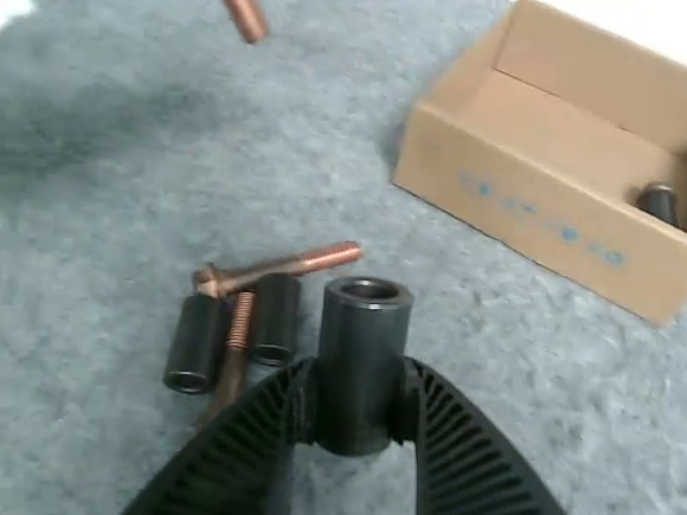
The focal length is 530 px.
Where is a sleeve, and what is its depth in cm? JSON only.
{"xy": [363, 348], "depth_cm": 11.0}
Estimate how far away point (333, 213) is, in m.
0.262
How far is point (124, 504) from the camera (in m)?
0.172
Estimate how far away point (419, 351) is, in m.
0.224
